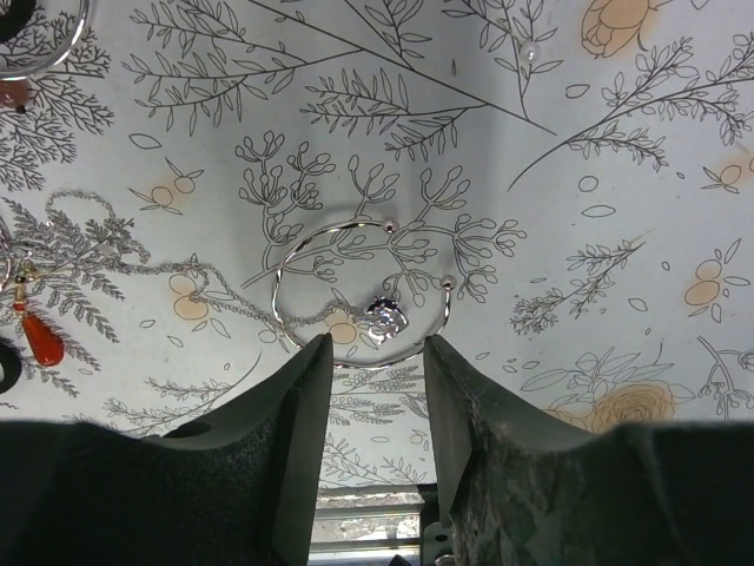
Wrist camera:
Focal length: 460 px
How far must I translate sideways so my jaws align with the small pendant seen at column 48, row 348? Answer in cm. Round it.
Roughly 13 cm left.
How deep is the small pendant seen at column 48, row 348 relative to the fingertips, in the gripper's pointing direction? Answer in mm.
12 mm ahead.
